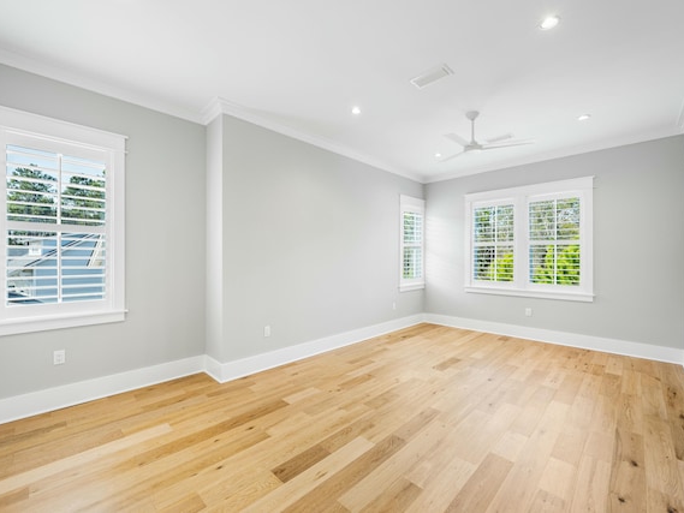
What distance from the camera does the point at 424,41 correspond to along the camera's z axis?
93.7 inches

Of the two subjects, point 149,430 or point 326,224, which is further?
point 326,224

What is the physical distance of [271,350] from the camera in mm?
3712

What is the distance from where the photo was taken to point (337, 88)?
3.03m

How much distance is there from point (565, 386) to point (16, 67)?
5.54 metres

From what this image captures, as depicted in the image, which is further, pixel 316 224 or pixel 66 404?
pixel 316 224

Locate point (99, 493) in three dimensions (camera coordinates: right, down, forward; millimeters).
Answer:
(-1321, 1287, 1738)

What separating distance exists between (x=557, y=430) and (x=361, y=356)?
2.16 meters

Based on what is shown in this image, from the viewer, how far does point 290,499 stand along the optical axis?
1711 mm

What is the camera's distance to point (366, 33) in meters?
2.29

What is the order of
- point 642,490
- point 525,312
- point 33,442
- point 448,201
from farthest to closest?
point 448,201, point 525,312, point 33,442, point 642,490

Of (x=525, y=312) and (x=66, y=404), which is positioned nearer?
(x=66, y=404)

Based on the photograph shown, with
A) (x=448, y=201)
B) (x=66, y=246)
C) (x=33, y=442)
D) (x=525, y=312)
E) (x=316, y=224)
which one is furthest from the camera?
(x=448, y=201)

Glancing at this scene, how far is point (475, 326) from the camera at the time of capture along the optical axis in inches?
220

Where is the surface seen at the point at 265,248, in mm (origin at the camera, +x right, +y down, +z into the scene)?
(-875, -94, 3674)

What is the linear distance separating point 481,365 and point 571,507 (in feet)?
7.15

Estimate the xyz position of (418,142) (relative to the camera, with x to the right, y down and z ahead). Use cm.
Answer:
(103, -154, 443)

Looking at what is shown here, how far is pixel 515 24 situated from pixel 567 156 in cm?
329

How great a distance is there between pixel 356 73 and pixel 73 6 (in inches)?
77.5

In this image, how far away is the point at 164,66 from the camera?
2.65 m

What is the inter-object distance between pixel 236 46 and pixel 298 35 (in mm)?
496

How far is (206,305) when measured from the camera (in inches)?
140

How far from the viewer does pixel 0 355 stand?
95.3 inches
